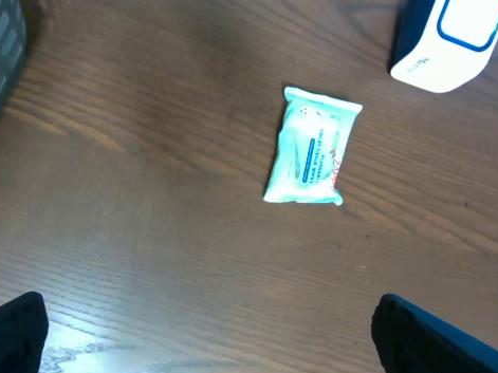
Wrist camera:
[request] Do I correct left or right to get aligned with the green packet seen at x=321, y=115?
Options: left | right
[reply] right
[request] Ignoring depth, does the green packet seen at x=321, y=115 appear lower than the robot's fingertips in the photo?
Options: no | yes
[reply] no
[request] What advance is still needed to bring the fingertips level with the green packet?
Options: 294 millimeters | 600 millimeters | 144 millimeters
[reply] 294 millimeters
